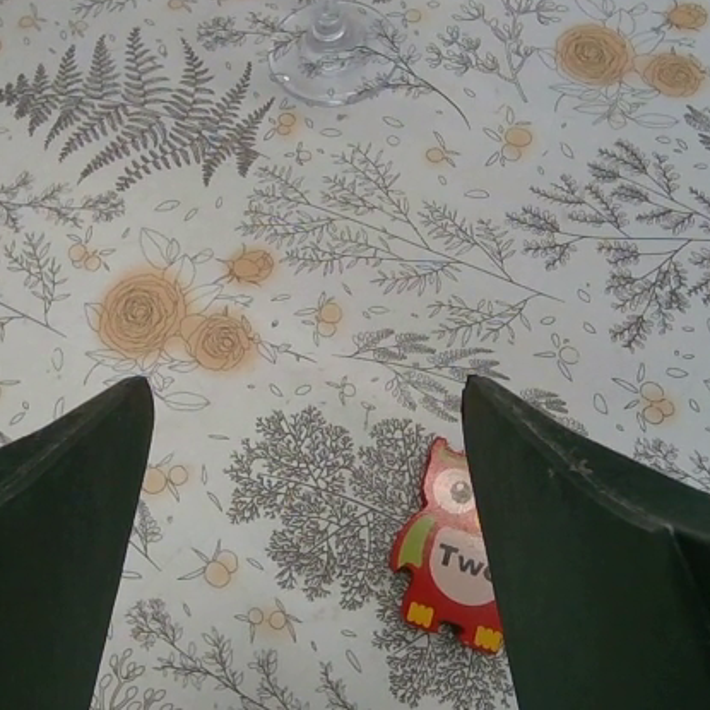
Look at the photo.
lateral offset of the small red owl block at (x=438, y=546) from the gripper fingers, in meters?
Right: 0.049 meters
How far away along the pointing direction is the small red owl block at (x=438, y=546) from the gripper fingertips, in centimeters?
1.2 centimeters
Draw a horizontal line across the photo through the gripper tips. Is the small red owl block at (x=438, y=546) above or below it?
Below
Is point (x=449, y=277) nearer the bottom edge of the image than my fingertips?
No
